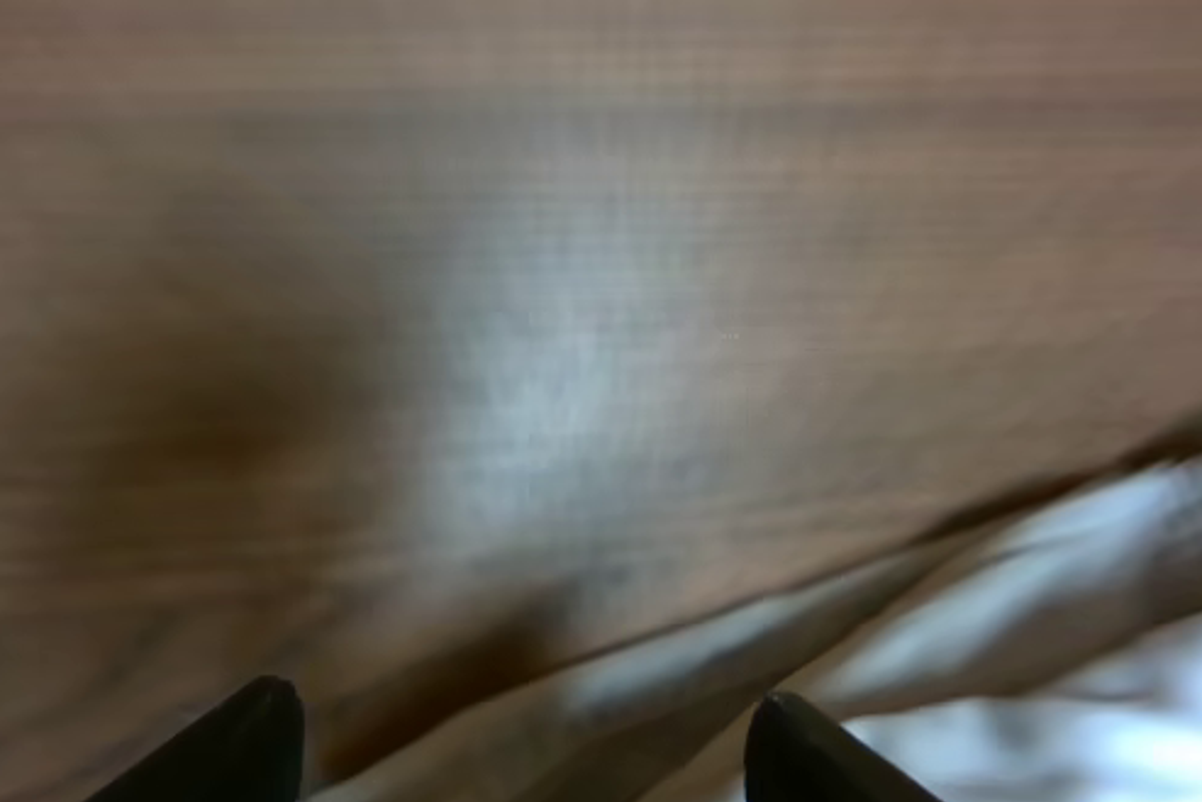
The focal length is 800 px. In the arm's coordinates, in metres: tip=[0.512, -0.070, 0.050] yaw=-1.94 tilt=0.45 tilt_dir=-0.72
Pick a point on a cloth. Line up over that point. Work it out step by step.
Cloth: pixel (1061, 649)
Where the gripper would land: (478, 609)
Offset right in the image ≈ 0.127 m
Offset up in the image ≈ -0.013 m
Image right, in the arm's axes = (cos(yaw), sin(yaw)) = (cos(-1.94), sin(-1.94)) = (-0.361, -0.933)
Image up, in the arm's axes = (-sin(yaw), cos(yaw)) = (0.933, -0.361)
Move = offset right * image right + offset up * image up = 0.127 * (-0.361, -0.933) + (-0.013) * (0.933, -0.361) = (-0.058, -0.114) m
Target = tip + move = (0.512, -0.070) + (-0.058, -0.114) = (0.454, -0.184) m
Length of the move = sqrt((-0.058)^2 + (-0.114)^2) = 0.128 m
Lined up before moving (within 0.02 m)? 0.128 >= 0.02, so no
